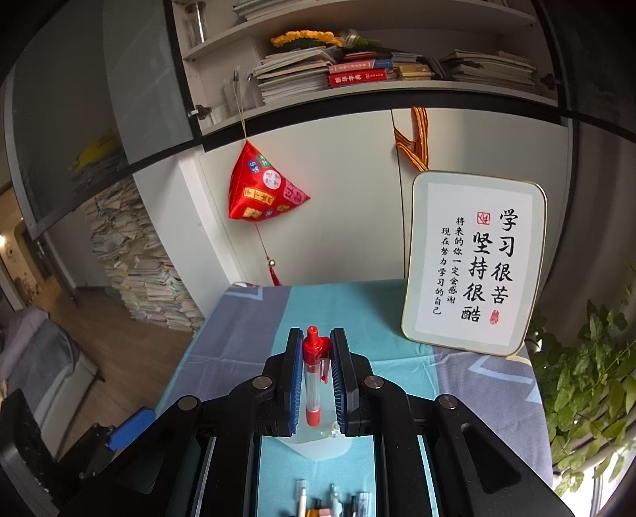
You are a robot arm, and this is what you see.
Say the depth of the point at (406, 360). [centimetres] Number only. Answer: 31.6
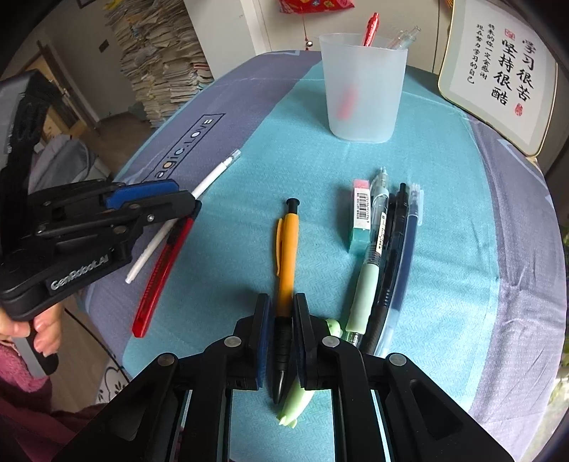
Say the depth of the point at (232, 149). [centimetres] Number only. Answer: 20.4
